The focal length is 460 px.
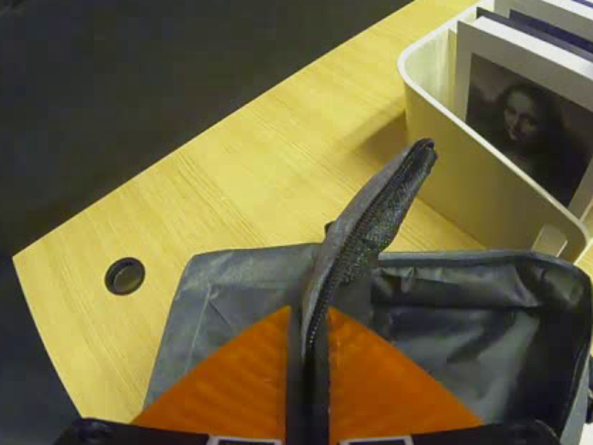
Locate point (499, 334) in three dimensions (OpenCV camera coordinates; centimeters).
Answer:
(17.6, 12.1, 36.5)

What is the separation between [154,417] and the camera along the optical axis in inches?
3.49

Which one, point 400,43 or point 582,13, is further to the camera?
point 400,43

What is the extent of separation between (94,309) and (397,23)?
68.2 cm

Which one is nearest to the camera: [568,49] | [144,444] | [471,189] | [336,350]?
[144,444]

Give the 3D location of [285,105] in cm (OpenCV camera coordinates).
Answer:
(-1.6, -18.9, 63.1)

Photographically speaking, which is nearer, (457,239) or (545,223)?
(545,223)

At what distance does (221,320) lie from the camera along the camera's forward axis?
433mm

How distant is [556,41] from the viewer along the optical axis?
274mm

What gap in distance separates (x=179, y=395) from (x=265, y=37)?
21.84 inches

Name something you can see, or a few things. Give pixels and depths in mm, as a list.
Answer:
- portrait-cover book (542, 114): 313 mm
- grey schoolbag (489, 326): 372 mm
- bookshelf (477, 177): 393 mm

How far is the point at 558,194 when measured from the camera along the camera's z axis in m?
0.358

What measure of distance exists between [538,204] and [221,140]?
16.87 inches

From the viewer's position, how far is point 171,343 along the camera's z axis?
1.406 ft

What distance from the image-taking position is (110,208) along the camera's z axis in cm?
58.4

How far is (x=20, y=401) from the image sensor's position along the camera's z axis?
0.514 meters

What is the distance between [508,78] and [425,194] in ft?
0.680

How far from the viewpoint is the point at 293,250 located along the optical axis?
1.555ft
